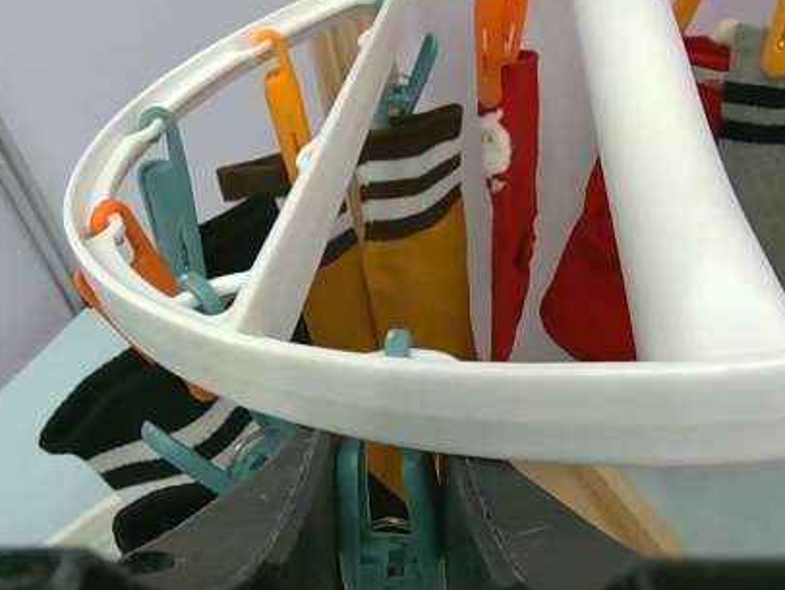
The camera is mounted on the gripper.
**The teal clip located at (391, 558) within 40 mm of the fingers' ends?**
Yes.

